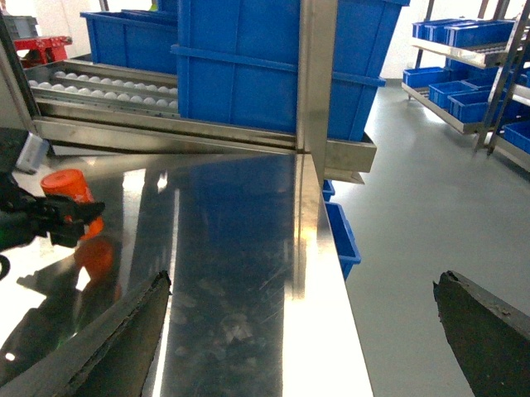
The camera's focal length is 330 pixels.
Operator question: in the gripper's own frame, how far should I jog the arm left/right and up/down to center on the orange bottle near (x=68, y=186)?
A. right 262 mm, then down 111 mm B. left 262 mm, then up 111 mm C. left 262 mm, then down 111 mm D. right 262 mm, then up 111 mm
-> C. left 262 mm, then down 111 mm
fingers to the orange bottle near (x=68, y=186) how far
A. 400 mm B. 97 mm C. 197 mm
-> A. 400 mm
